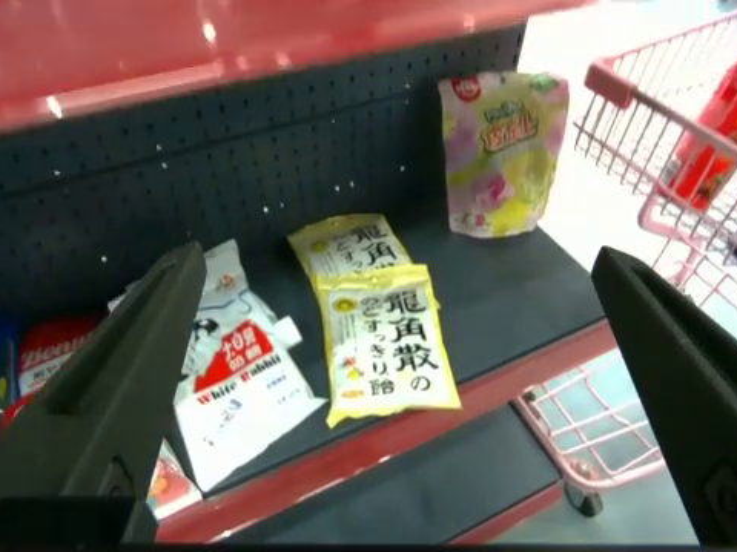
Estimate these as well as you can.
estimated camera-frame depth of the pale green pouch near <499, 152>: 0.63m
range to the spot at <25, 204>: 0.51m
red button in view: Nope
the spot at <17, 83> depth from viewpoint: 0.17m
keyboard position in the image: Not in the image
